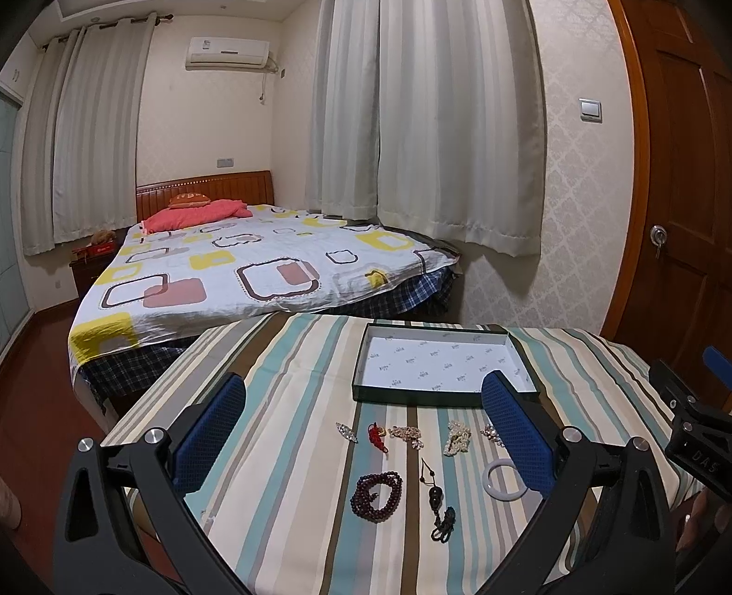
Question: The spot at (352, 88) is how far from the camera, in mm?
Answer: It's roughly 1331 millimeters from the lens.

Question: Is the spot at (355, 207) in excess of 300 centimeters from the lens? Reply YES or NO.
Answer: NO

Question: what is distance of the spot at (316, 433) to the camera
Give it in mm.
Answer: Looks like 384 millimeters.

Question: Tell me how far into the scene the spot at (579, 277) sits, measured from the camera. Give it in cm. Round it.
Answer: I'd estimate 85 centimeters.

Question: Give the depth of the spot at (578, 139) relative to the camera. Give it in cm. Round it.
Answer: That's 69 centimeters.

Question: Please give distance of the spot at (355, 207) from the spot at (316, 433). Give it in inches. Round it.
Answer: Straight line: 53 inches.

